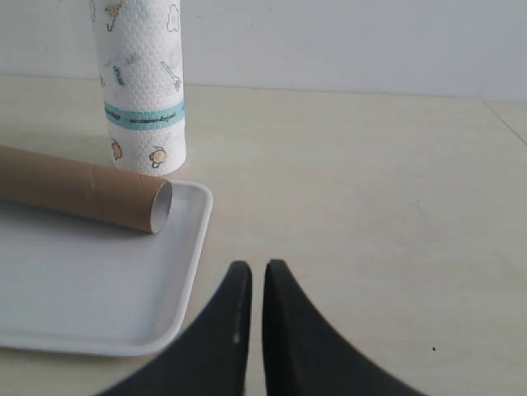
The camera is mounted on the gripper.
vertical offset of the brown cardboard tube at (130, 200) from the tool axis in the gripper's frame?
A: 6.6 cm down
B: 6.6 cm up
A: 6.6 cm down
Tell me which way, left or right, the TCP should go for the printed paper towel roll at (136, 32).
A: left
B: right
A: left
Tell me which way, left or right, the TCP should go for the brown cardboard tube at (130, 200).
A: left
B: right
A: left
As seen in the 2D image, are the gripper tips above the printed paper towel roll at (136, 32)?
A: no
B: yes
A: no
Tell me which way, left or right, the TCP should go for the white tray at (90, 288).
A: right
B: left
B: left
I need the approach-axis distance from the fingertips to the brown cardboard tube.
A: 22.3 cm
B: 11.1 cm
A: 22.3 cm
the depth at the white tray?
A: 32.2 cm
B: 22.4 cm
A: 32.2 cm
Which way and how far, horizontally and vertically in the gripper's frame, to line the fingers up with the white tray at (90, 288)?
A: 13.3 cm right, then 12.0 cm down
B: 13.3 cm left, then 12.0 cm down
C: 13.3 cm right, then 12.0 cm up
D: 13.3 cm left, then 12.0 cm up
B: 13.3 cm left, then 12.0 cm down
